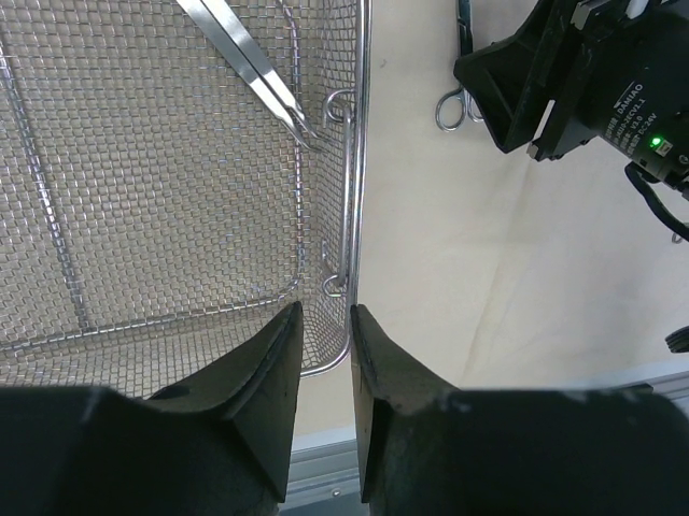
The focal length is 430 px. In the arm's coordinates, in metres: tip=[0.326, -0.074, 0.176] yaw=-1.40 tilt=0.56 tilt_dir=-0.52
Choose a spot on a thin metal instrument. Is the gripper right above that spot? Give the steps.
Thin metal instrument: at (465, 37)
Going straight down, the gripper lands at: (250, 187)
Offset right in the picture ≈ 0.154 m
Offset up in the picture ≈ 0.092 m
Picture right, in the arm's axes = (cos(yaw), sin(yaw)) = (cos(-1.40), sin(-1.40)) = (0.170, -0.985)
Picture up, in the arm's axes = (-sin(yaw), cos(yaw)) = (0.985, 0.170)
Move = offset right · picture right + offset up · picture up = 0.154 · (0.170, -0.985) + 0.092 · (0.985, 0.170) = (0.117, -0.136) m
New position = tip + move = (0.326, -0.074) + (0.117, -0.136) = (0.443, -0.210) m
Length of the move = √(0.117² + (-0.136)²) = 0.179 m
Lined up (within 0.02 m)? 0.179 ≥ 0.02, so no
